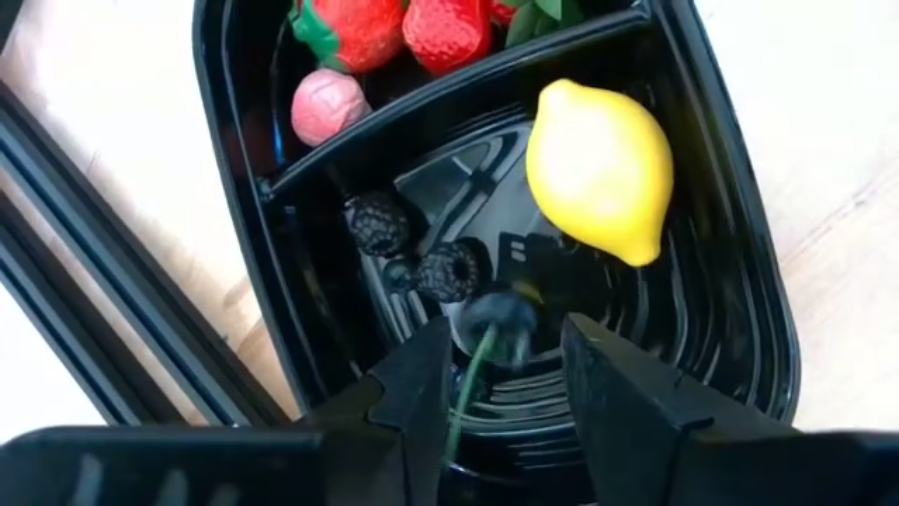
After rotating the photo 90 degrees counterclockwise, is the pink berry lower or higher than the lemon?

Lower.

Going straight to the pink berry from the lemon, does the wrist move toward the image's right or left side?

Left.

